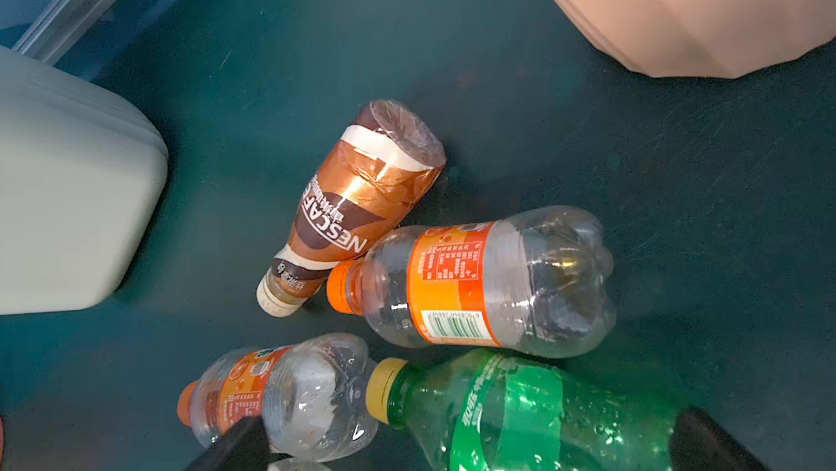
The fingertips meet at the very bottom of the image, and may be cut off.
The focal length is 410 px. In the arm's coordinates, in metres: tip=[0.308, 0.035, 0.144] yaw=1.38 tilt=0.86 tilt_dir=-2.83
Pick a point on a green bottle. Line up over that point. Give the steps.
Green bottle: at (544, 449)
Where the gripper would land: (547, 389)
Error right in the picture ≈ -0.001 m
Error up in the picture ≈ -0.018 m
Picture right, in the arm's axes = (cos(yaw), sin(yaw)) = (cos(1.38), sin(1.38)) = (0.190, 0.982)
Picture up, in the arm's axes = (-sin(yaw), cos(yaw)) = (-0.982, 0.190)
Move = error right * picture right + error up * picture up = -0.001 * (0.190, 0.982) + (-0.018) * (-0.982, 0.190) = (0.017, -0.004) m
Goal = tip + move = (0.308, 0.035) + (0.017, -0.004) = (0.325, 0.031) m
Distance to move = sqrt(0.017^2 + (-0.004)^2) = 0.017 m
Lined up before the move (within 0.02 m)? 0.017 < 0.02, so yes
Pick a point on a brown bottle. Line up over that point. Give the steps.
Brown bottle: at (381, 170)
Where the gripper would land: (547, 389)
Error right in the picture ≈ -0.082 m
Error up in the picture ≈ 0.099 m
Picture right, in the arm's axes = (cos(yaw), sin(yaw)) = (cos(1.38), sin(1.38)) = (0.190, 0.982)
Picture up, in the arm's axes = (-sin(yaw), cos(yaw)) = (-0.982, 0.190)
Move = error right * picture right + error up * picture up = -0.082 * (0.190, 0.982) + 0.099 * (-0.982, 0.190) = (-0.113, -0.062) m
Goal = tip + move = (0.308, 0.035) + (-0.113, -0.062) = (0.195, -0.027) m
Distance to move = sqrt((-0.113)^2 + (-0.062)^2) = 0.129 m
Lined up before the move (within 0.02 m)? 0.129 >= 0.02, so no
